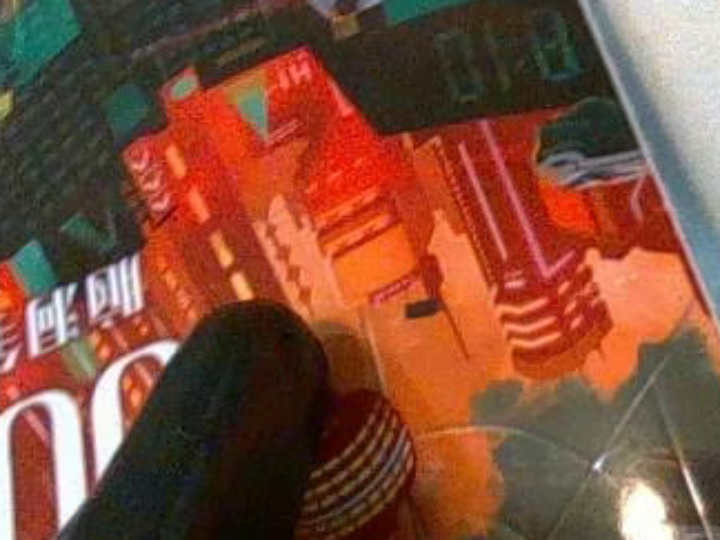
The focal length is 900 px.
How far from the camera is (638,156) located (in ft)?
0.319

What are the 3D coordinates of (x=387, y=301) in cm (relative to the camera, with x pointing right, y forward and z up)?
(0.3, 10.7, -0.4)

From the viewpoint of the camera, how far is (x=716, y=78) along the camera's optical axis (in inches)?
4.15

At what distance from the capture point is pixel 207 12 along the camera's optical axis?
0.443 ft

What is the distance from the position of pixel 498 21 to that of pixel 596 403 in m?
0.048

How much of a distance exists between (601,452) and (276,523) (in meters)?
0.033

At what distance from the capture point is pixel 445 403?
0.100 m

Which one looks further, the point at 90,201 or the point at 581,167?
the point at 90,201

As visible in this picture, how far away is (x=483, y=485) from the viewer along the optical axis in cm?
9.5

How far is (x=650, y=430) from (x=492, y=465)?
0.68 inches

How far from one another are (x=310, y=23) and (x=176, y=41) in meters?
0.023

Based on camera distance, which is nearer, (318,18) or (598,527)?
(598,527)

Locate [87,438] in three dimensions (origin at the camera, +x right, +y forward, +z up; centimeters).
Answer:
(-3.5, 12.2, -2.2)

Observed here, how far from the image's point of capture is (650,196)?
3.75 inches

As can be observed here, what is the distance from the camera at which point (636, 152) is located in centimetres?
9.7

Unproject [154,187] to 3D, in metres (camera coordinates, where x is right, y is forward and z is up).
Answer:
(-0.028, 0.130, 0.011)

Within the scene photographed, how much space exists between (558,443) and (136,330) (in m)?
0.060

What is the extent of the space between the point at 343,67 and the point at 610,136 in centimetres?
3.8

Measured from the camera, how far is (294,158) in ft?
0.393

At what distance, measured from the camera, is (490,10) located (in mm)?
111

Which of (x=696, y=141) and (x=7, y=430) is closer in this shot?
(x=696, y=141)
